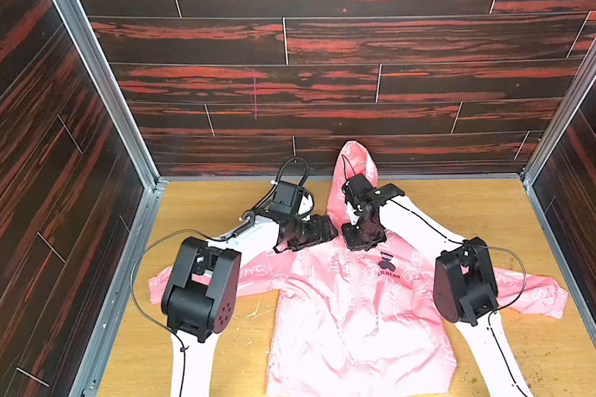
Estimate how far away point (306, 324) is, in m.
0.909
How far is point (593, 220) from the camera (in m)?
0.962
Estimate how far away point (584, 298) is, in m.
1.019
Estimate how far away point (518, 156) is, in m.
1.202
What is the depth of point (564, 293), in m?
0.952
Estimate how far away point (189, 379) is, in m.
0.608
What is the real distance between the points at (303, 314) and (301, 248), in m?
0.155
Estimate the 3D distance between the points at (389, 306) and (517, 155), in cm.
65.2
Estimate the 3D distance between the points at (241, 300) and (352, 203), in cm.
36.5
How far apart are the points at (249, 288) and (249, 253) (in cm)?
31.7
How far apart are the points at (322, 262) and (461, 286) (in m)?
0.446
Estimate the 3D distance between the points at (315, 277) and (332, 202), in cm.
24.3
